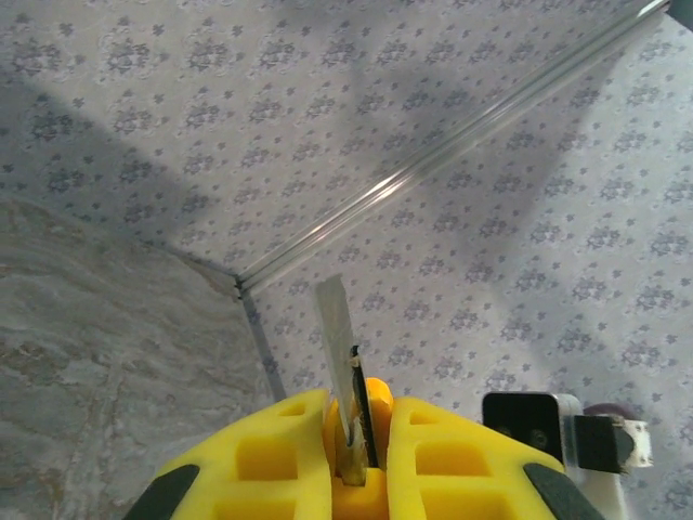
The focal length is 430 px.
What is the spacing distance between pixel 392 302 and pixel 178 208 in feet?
1.352

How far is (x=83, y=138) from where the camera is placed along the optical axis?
1.730 feet

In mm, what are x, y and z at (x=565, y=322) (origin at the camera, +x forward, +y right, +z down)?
(672, 340, 98)

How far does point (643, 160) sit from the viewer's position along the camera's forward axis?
686 millimetres

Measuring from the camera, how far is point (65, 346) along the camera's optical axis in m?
0.470

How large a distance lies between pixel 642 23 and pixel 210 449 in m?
0.966

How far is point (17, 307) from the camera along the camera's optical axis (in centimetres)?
44.7

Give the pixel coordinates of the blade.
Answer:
(334,325)

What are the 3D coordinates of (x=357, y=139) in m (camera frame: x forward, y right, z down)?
(0.737, 0.011, -0.211)

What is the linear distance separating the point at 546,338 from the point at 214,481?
0.707 m

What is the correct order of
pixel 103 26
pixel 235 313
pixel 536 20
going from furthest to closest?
pixel 235 313, pixel 536 20, pixel 103 26

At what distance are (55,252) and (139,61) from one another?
0.258 meters

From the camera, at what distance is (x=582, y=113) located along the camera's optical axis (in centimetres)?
74.9

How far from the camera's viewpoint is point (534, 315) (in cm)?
69.4

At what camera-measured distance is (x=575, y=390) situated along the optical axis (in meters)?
0.640

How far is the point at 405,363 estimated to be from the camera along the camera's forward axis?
0.762m

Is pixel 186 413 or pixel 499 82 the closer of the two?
pixel 186 413

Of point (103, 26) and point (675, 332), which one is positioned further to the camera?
point (675, 332)
